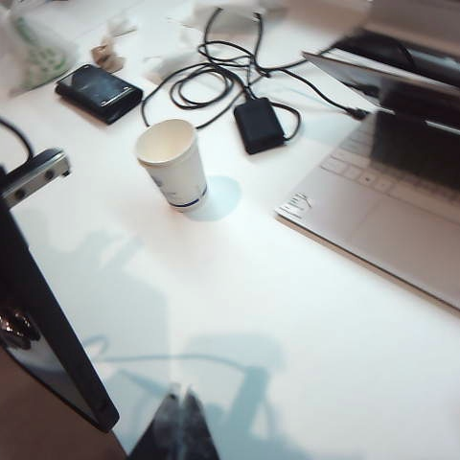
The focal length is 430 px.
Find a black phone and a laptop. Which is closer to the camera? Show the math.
Black phone: at (97, 91), depth ≈ 73.9 cm
Laptop: at (417, 194), depth ≈ 46.1 cm
Comparison: 46.1 < 73.9
Closer: laptop
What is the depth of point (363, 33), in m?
0.696
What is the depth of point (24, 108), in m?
0.811
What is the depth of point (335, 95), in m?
0.610
